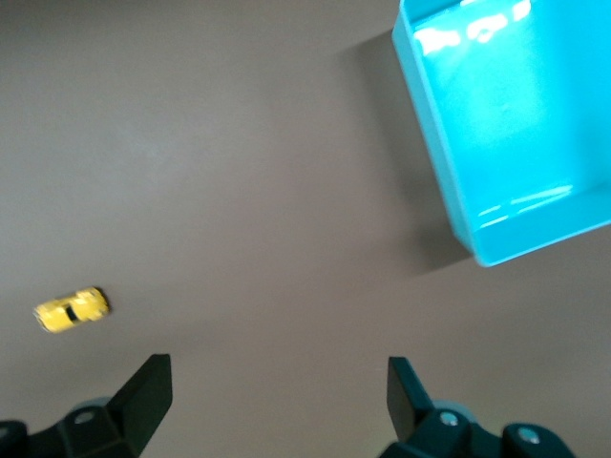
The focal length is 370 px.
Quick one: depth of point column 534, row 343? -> Roughly 572 millimeters.
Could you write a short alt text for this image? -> A small yellow toy car and a bright blue bin on a plain grey-brown surface, with black gripper fingers at the bottom edge.
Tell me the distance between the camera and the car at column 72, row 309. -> 552 millimeters or so.
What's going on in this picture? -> A black gripper is held over a plain surface where a little yellow toy car lies to the left and an empty-looking blue container sits at the upper right.
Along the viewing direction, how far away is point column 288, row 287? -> Approximately 561 millimeters.
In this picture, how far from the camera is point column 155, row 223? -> Estimated at 543 millimeters.
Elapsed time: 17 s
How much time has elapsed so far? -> 17 seconds
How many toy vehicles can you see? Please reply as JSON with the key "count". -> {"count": 1}
